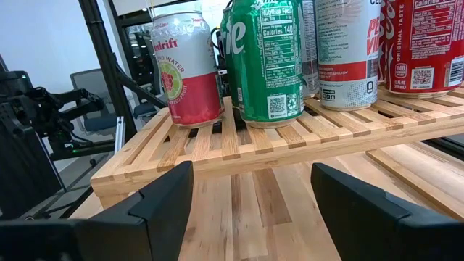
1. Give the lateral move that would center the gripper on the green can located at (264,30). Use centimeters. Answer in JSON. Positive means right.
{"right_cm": 1.3}
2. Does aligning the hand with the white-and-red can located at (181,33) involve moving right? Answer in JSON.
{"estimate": false}
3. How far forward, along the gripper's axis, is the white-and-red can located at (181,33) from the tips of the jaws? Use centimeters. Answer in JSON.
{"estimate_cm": 15.9}
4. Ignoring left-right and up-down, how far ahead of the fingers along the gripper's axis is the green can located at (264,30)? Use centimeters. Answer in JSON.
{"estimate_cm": 11.7}
